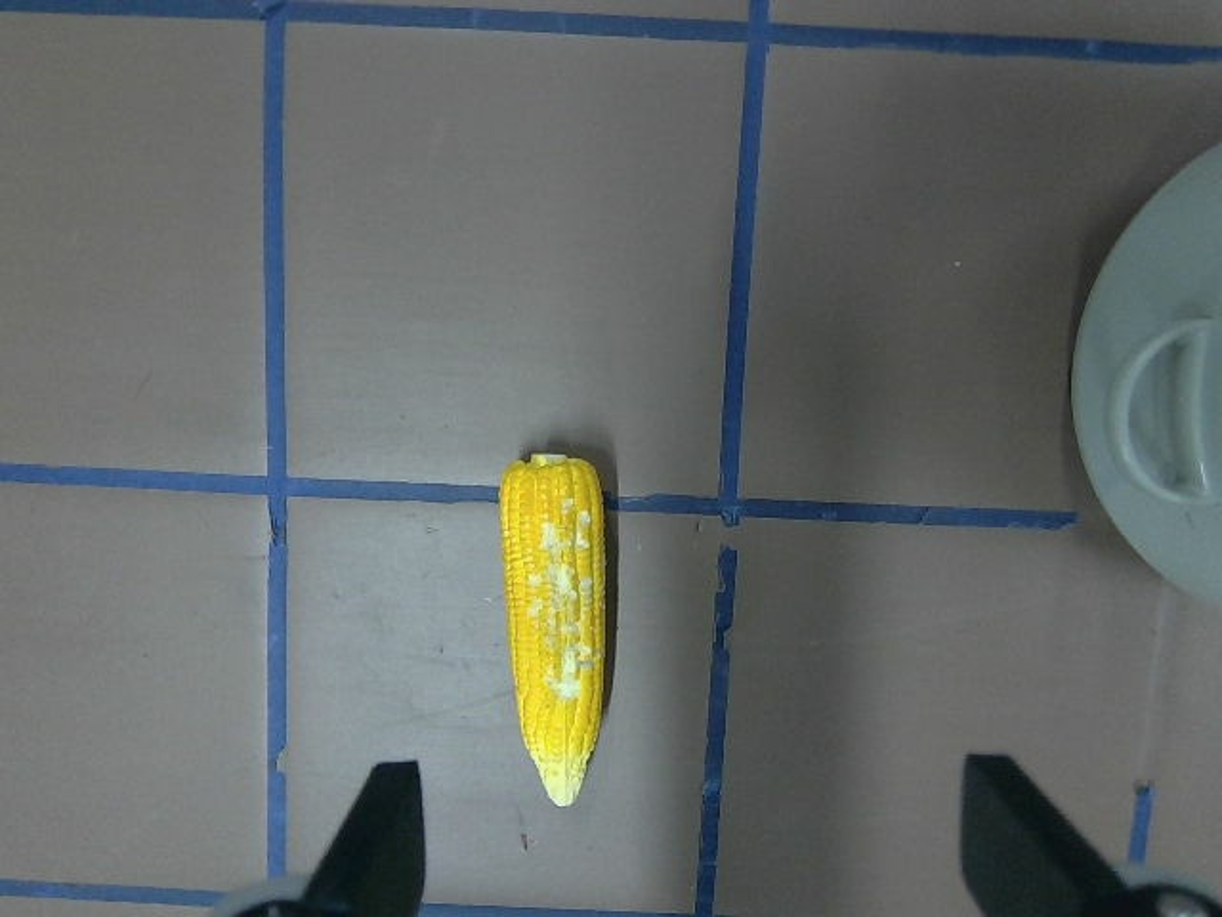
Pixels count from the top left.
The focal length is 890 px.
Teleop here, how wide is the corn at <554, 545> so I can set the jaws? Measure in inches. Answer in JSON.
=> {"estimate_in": 1.9}
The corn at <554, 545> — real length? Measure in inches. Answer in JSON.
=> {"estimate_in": 7.1}
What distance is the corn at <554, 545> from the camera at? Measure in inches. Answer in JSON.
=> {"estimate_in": 16.5}
